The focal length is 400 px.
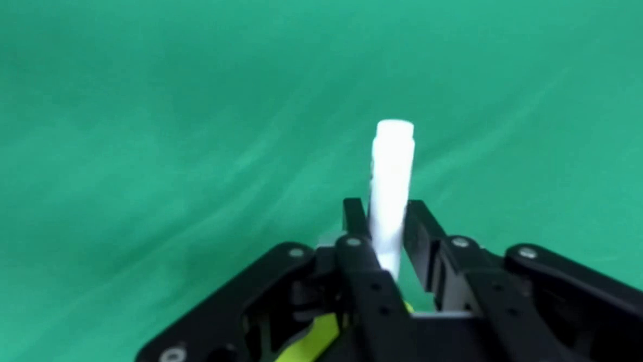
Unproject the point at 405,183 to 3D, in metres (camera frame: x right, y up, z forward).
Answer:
(0.032, -0.001, 0.154)

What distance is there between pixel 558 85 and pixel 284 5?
24.3cm

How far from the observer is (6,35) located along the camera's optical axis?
1.024ft

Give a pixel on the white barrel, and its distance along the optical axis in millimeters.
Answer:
(391, 178), 152 millimeters

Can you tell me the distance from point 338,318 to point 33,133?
28.5cm

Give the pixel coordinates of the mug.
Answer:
(304, 349)

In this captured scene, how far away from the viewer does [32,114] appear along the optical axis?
294 mm

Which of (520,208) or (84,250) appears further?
(520,208)

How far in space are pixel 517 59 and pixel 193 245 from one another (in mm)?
306

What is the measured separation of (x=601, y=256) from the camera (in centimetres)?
29.7

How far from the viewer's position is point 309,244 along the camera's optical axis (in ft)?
0.93

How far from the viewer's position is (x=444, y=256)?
0.12 m

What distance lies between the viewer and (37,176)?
0.28 meters

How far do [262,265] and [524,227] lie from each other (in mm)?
250

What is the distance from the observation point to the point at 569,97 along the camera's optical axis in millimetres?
338

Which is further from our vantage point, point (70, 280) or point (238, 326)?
point (70, 280)

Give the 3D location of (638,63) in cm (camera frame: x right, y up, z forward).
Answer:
(27.8, 10.3, 35.5)

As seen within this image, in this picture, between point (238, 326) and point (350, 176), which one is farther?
point (350, 176)

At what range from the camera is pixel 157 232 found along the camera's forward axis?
0.28m
